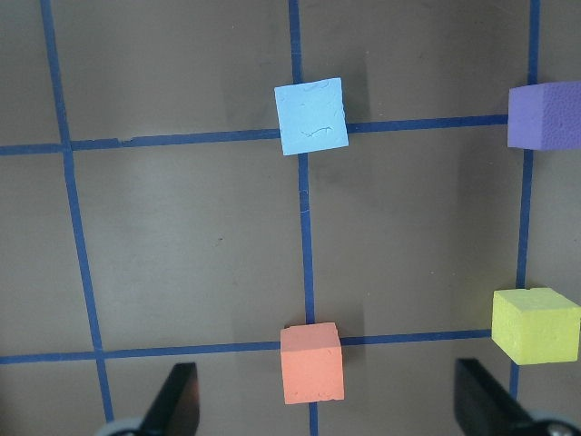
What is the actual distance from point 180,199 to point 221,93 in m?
0.118

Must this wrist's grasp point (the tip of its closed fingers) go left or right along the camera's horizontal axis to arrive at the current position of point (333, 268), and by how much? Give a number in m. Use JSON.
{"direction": "right", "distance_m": 0.034}

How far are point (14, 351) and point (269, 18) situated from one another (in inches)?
18.34

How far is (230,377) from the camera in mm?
492

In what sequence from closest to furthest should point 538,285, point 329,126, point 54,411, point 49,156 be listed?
point 329,126 < point 49,156 < point 538,285 < point 54,411

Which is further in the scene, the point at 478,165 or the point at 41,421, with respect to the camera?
the point at 41,421

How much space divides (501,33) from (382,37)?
118mm

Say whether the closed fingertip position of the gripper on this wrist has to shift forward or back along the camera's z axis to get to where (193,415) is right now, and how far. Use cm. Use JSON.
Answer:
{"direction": "back", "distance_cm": 2.1}

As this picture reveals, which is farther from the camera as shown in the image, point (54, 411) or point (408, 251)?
point (54, 411)

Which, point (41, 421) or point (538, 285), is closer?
point (538, 285)

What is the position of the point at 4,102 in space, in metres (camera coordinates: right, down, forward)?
(-0.294, -0.118, 0.427)

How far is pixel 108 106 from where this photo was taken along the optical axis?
429 millimetres

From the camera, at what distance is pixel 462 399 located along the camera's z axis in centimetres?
13.9

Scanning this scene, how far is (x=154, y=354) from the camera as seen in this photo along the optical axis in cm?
48.6

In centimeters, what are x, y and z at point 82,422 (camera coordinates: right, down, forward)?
(-25.3, 24.6, 50.5)

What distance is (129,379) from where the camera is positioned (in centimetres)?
49.3

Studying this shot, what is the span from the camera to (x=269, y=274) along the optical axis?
46.7 cm

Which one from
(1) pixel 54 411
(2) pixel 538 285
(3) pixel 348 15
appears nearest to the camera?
(3) pixel 348 15

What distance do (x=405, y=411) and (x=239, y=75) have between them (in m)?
0.426

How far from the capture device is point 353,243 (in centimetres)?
46.0

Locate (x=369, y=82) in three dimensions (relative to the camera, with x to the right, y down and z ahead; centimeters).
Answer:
(7.7, -13.7, 42.6)

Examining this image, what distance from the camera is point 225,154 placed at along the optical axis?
1.442 feet

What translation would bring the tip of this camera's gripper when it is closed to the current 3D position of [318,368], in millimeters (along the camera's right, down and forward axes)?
(14, 93, 263)

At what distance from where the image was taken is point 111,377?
49.2cm

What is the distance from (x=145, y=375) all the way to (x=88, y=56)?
35.3 centimetres

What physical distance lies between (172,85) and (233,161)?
96mm

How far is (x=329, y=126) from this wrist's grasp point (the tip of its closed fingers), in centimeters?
25.9
